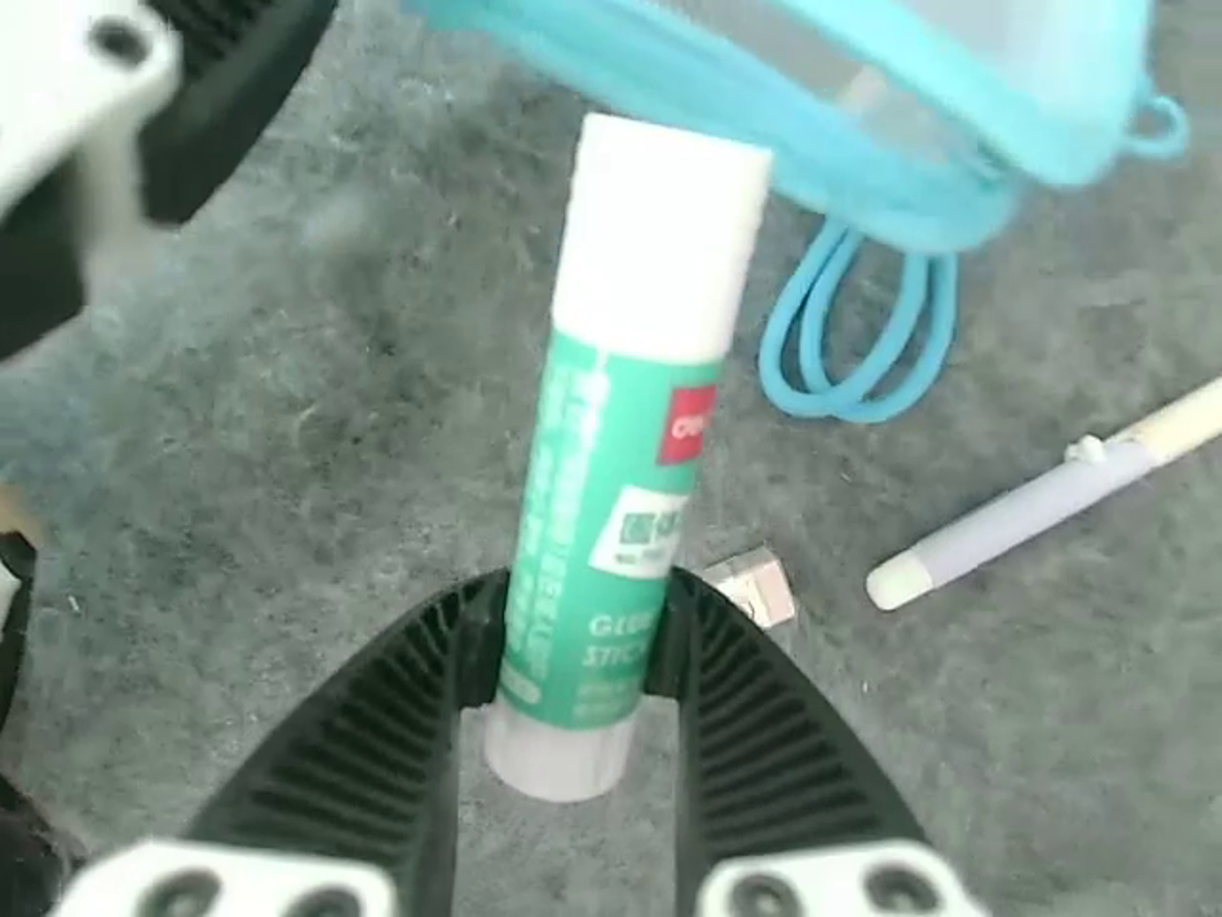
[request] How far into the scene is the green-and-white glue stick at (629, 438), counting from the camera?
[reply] 10.6 cm
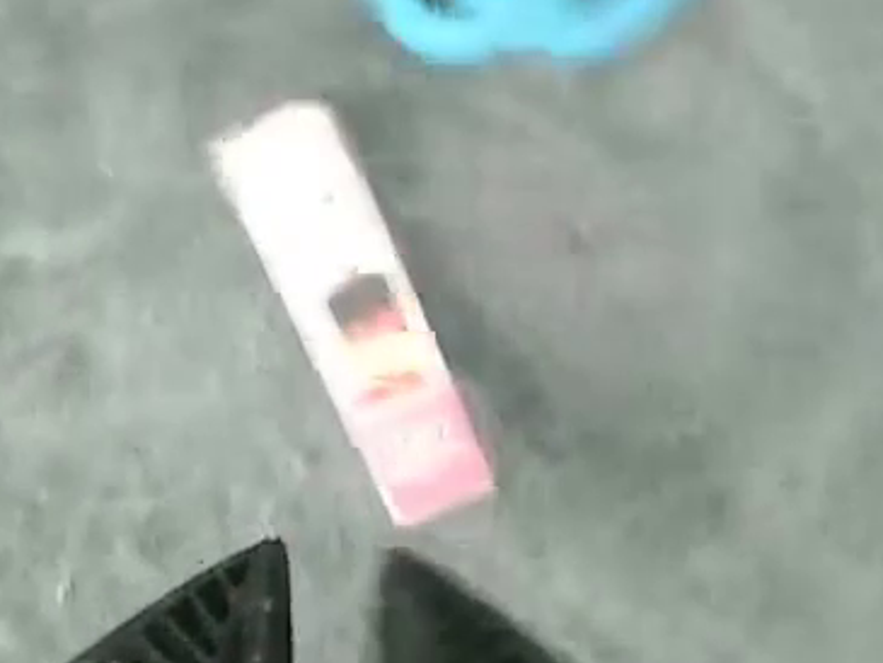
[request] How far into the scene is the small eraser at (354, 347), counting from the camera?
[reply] 15.7 cm
